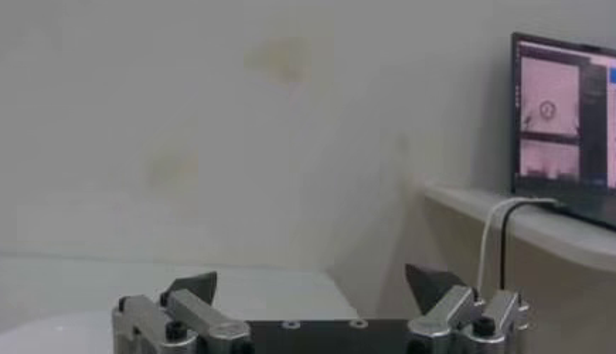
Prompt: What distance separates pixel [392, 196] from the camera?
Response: That's 76.2 cm.

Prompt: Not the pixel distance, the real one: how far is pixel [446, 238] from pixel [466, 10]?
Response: Looks like 37.1 cm.

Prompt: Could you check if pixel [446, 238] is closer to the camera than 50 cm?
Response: no

